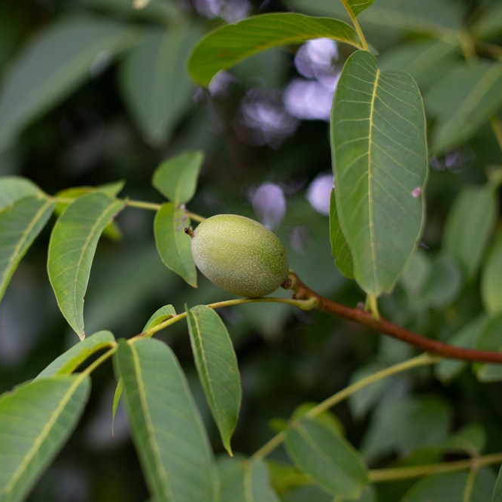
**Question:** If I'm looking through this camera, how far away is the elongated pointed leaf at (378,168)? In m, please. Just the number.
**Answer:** 0.376

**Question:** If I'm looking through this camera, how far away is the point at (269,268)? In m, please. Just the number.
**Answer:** 0.398

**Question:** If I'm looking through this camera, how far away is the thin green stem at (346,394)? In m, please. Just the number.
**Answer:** 0.525

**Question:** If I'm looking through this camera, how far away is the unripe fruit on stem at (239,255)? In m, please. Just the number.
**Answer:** 0.396

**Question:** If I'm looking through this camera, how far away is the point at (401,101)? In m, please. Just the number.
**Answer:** 0.387

